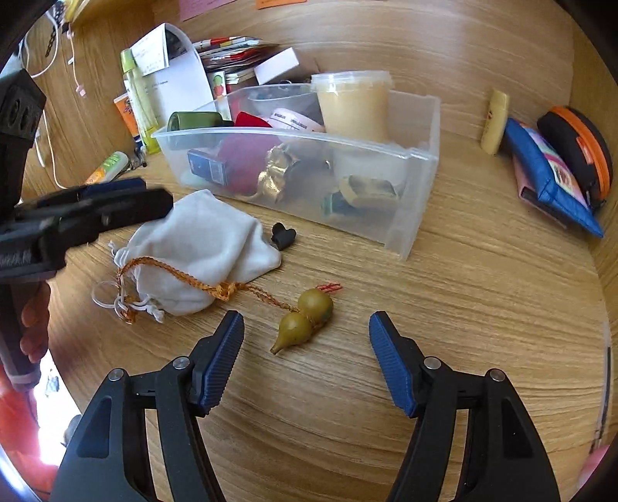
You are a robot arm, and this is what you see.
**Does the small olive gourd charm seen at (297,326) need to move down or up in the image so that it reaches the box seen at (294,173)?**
Up.

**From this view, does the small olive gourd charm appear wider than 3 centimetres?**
No.

